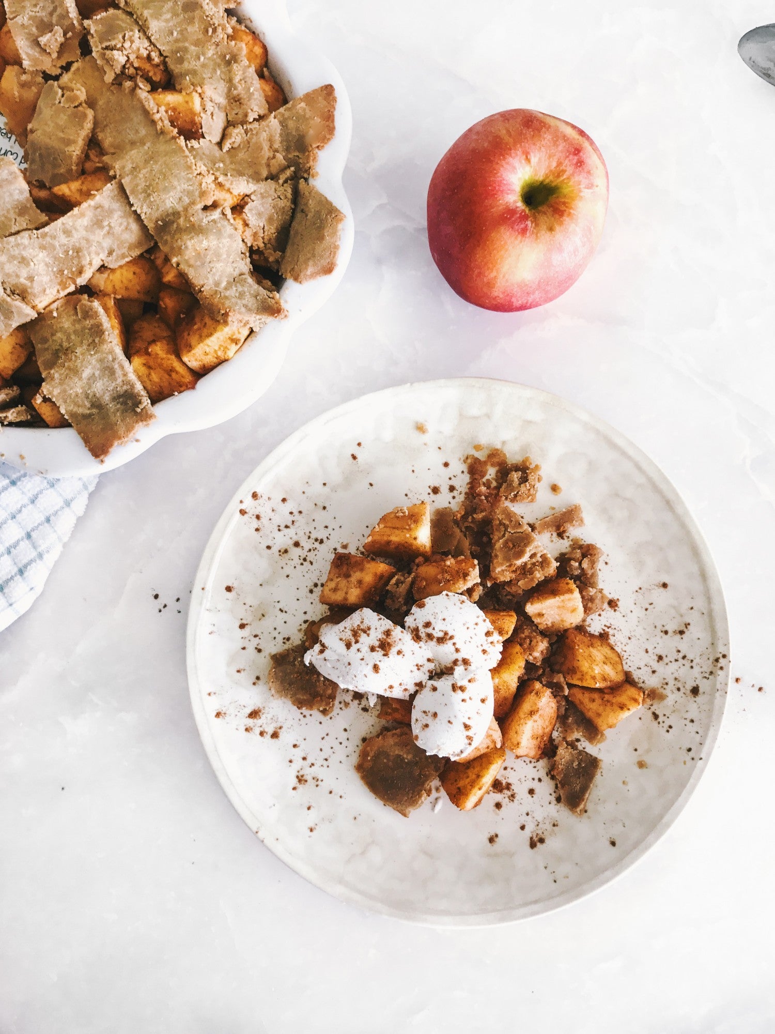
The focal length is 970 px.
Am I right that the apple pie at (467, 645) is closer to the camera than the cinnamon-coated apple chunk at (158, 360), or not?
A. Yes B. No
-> B
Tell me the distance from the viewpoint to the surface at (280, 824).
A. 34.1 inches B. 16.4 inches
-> B
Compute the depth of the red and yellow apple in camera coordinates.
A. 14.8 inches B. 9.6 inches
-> A
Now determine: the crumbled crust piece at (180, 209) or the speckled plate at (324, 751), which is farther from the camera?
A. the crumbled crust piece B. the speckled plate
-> B
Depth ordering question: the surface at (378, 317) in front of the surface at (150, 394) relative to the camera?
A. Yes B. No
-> B
